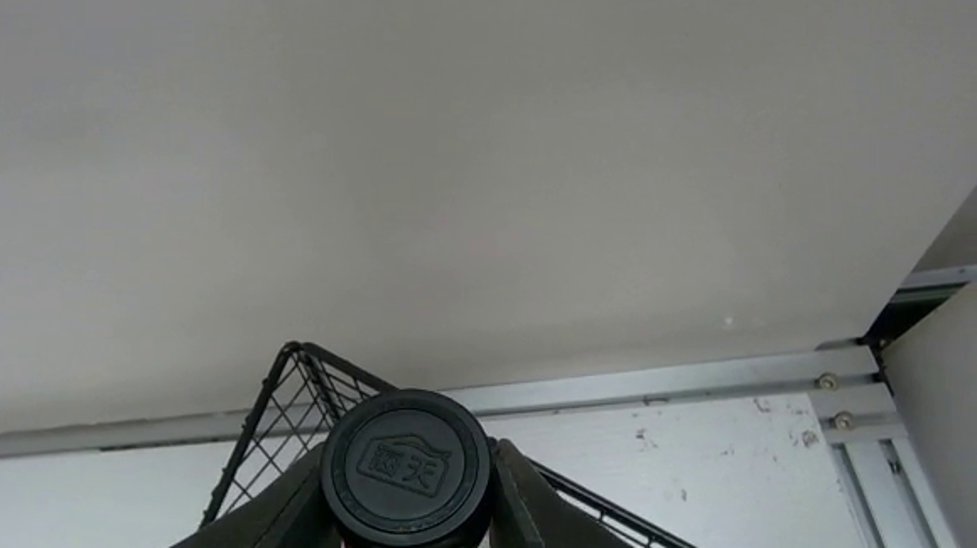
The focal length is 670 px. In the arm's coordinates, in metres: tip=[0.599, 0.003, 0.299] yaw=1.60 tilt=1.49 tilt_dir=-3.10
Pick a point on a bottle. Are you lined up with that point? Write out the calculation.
Bottle: at (405, 464)
Spot straight below the gripper: (417, 455)
Gap right in the picture ≈ 0.002 m
Gap up in the picture ≈ -0.016 m
Picture right, in the arm's axes = (cos(yaw), sin(yaw)) = (cos(1.60), sin(1.60)) = (-0.029, 1.000)
Picture up, in the arm's axes = (-sin(yaw), cos(yaw)) = (-1.000, -0.029)
Move = gap right * picture right + gap up * picture up = 0.002 * (-0.029, 1.000) + (-0.016) * (-1.000, -0.029) = (0.016, 0.002) m
Goal = tip + move = (0.599, 0.003) + (0.016, 0.002) = (0.615, 0.005) m
Distance to move = sqrt(0.016^2 + 0.002^2) = 0.016 m
Lined up (within 0.02 m)? 0.016 < 0.02, so yes
